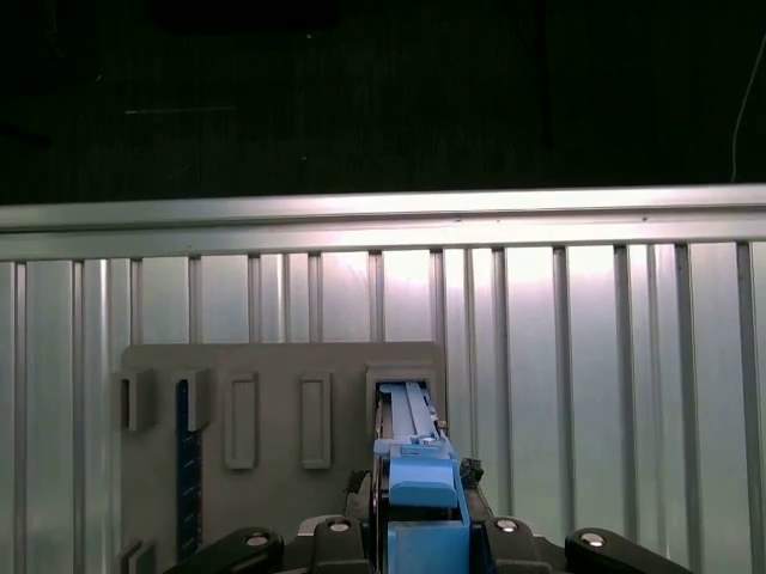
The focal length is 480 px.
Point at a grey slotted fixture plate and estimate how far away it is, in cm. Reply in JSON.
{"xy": [289, 431], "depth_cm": 29.5}
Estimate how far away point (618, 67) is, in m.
1.115
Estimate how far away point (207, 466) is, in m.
0.297
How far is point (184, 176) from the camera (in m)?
1.123
